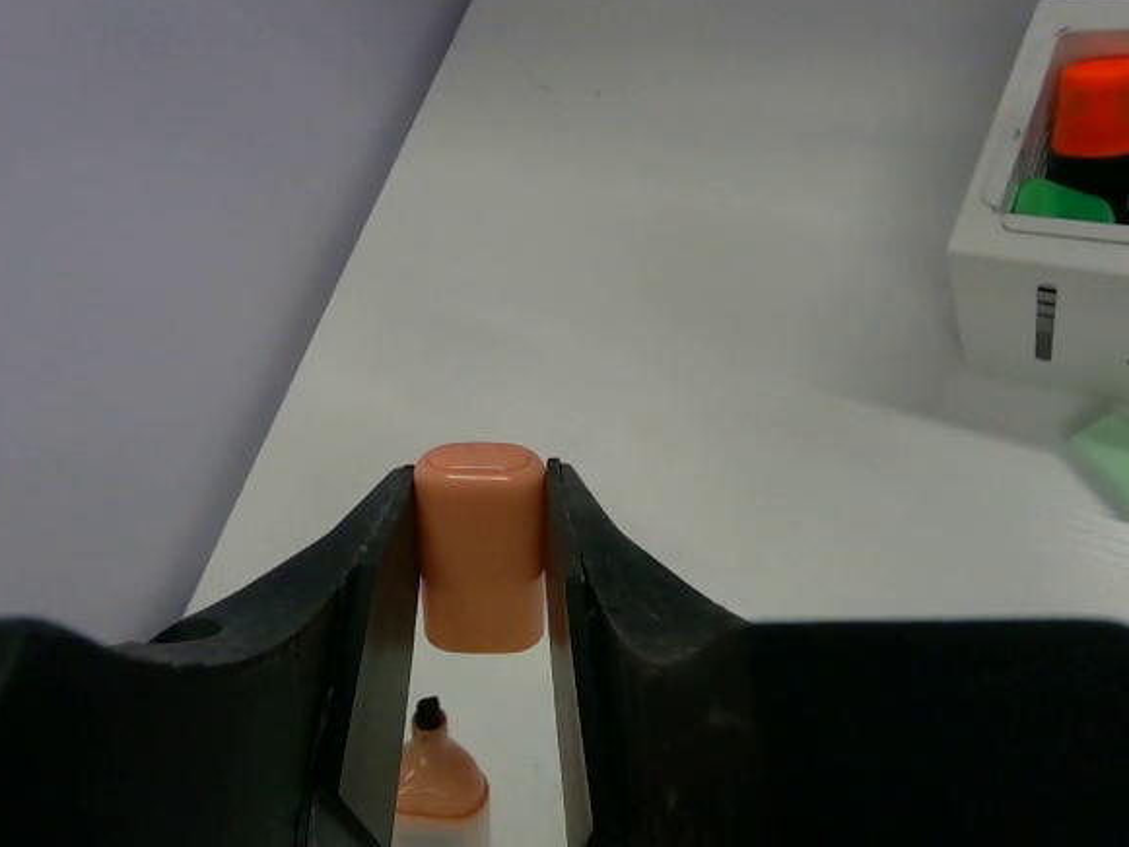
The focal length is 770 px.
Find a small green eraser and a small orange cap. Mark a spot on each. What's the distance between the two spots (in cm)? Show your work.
Small green eraser: pixel (1100, 443), depth ≈ 31.9 cm
Small orange cap: pixel (1093, 100), depth ≈ 27.6 cm
Difference in the image plane ≈ 13.3 cm
Depth difference = 31.9 − 27.6 = 4.3 cm
Straight-line distance = √(difference in the image plane² + depth difference²) = √(13.3² + 4.3²) = 14.0 cm
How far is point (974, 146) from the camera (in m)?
0.406
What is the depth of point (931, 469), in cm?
36.6
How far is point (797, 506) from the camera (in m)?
0.393
